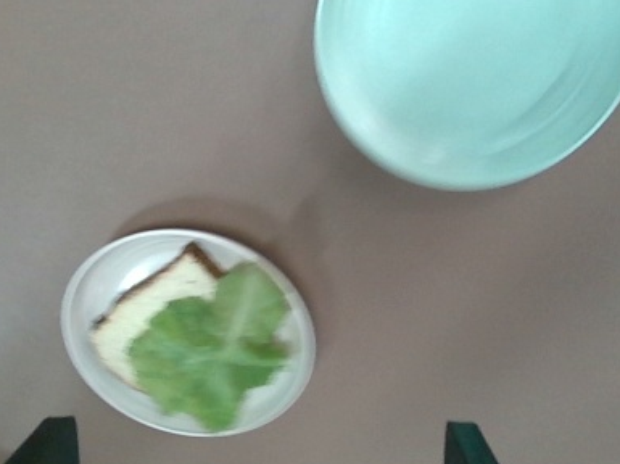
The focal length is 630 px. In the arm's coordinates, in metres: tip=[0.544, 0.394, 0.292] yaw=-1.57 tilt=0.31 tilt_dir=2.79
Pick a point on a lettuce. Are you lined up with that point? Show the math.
Lettuce: at (208, 358)
Spot straight below the gripper: (334, 124)
Offset right in the image ≈ -0.099 m
Offset up in the image ≈ -0.192 m
Image right, in the arm's axes = (cos(yaw), sin(yaw)) = (cos(-1.57), sin(-1.57)) = (0.001, -1.000)
Image up, in the arm's axes = (-sin(yaw), cos(yaw)) = (1.000, 0.001)
Move = offset right × image right + offset up × image up = -0.099 × (0.001, -1.000) + (-0.192) × (1.000, 0.001) = (-0.192, 0.099) m
New position = tip + move = (0.544, 0.394) + (-0.192, 0.099) = (0.352, 0.493) m
Length of the move = √((-0.192)² + 0.099²) = 0.216 m
Lined up (within 0.02 m)? 0.216 ≥ 0.02, so no
